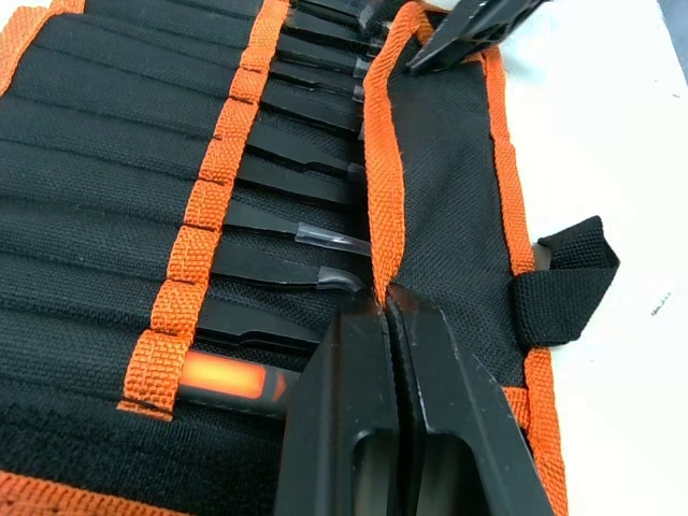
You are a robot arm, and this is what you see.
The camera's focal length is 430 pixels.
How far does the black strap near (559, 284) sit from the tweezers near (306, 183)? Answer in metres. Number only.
0.076

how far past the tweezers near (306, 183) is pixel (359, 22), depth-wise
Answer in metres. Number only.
0.049

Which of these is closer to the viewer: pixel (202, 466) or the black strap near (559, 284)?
pixel (202, 466)

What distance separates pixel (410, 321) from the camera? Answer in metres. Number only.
0.073

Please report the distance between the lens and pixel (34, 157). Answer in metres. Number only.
0.104

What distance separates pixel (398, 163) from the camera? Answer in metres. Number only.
0.121

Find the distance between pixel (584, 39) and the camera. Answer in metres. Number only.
0.219

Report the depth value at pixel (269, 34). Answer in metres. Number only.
0.155

